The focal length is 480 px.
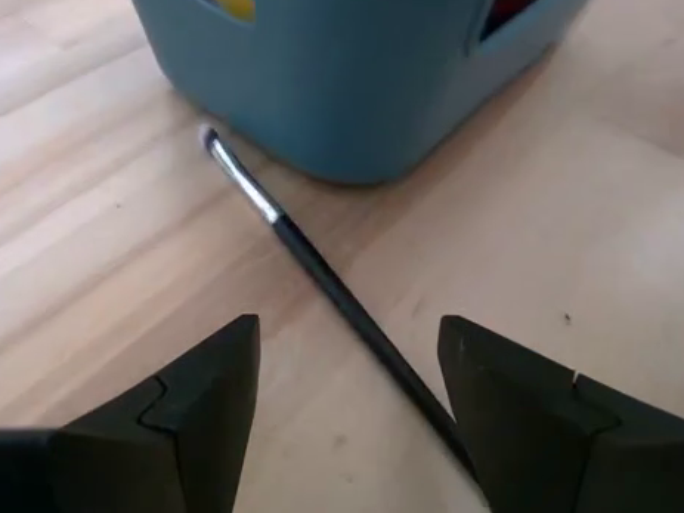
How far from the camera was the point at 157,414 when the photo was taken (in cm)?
6.2

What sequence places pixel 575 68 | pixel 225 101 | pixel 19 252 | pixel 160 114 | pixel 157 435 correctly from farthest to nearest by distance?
pixel 575 68 → pixel 160 114 → pixel 225 101 → pixel 19 252 → pixel 157 435

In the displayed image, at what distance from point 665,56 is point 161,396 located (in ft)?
0.89

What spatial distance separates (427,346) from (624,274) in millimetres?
71

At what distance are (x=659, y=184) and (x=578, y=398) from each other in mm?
149

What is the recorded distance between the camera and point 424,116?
14.2cm

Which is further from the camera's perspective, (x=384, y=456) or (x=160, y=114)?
(x=160, y=114)

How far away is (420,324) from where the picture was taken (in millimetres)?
138

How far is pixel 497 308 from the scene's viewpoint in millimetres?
144

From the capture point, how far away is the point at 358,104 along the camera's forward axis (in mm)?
130

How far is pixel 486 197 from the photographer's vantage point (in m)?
0.17

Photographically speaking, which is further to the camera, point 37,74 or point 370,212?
point 37,74

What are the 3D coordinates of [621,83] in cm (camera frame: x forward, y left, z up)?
(21.9, -12.3, 7.7)

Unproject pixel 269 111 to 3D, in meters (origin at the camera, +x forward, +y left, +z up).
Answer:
(0.145, 0.022, 0.044)

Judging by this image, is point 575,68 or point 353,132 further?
point 575,68

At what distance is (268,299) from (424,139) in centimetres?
7.2

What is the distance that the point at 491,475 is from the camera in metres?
0.09

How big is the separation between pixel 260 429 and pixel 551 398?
7.2cm

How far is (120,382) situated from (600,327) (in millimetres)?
135

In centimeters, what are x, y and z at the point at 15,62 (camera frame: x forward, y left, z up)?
(18.9, 13.7, 8.1)

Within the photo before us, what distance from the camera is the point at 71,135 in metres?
0.17

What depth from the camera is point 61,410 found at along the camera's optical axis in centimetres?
11.3

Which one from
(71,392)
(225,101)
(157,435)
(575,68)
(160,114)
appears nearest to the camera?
(157,435)
